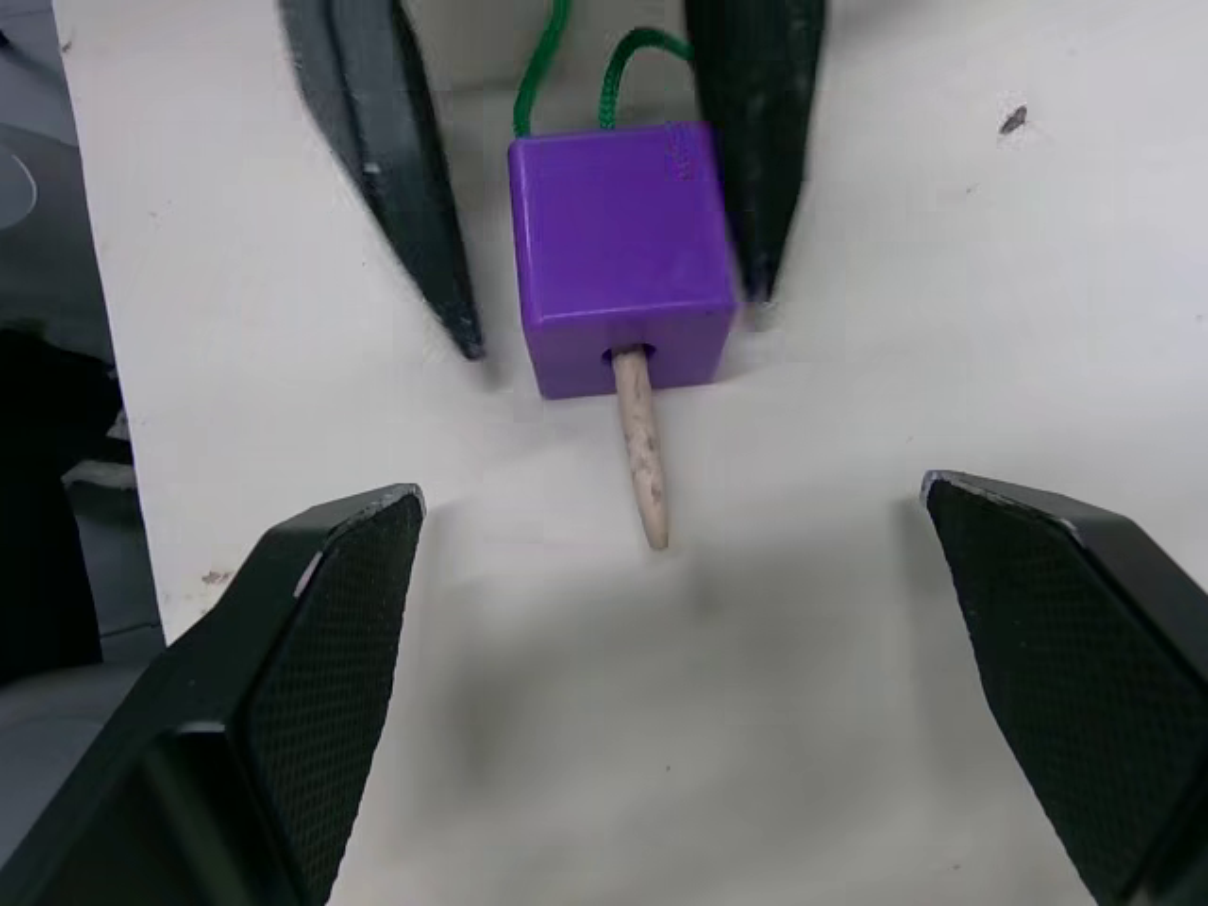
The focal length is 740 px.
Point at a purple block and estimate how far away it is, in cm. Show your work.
Location: (618, 216)
Edges: (517, 271), (729, 249)
Size in the image = sqrt((729 - 517)^2 + (271 - 249)^2) = 213 px
Real size: about 2.8 cm
Depth = focal length * real size / size in the image = 740 * 2.8 / 213 = 9.7 cm
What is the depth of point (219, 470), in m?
0.118
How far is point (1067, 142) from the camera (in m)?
0.138
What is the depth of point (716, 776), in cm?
10.6
